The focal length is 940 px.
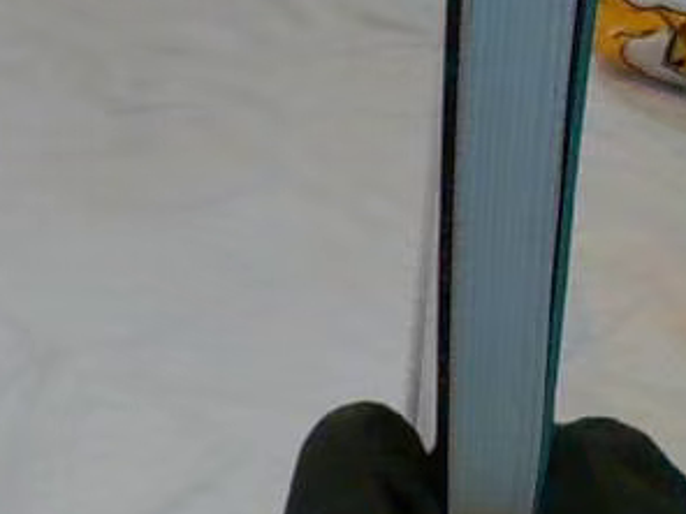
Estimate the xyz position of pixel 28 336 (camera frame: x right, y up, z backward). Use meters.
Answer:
(-0.137, -0.036, -0.418)

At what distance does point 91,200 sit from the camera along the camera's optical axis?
0.529 meters

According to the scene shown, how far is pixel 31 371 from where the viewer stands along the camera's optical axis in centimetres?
39.6

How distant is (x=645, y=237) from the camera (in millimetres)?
485

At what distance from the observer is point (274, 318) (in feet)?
1.414

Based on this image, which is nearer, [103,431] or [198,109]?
[103,431]

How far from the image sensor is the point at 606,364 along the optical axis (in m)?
0.396

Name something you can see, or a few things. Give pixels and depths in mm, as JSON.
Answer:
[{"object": "book", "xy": [517, 170], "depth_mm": 68}]

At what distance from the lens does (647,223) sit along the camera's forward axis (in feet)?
1.638

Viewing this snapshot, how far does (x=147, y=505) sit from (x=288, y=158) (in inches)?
11.31

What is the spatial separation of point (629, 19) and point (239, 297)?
1.567 ft

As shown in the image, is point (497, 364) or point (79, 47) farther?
point (79, 47)

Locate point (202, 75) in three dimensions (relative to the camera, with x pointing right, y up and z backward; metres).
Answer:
(-0.099, 0.127, -0.697)

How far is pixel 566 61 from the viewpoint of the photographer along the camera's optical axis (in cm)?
6.7

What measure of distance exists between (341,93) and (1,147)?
0.221 metres

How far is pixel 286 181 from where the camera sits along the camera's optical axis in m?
0.549

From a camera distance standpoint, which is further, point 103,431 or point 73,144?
point 73,144
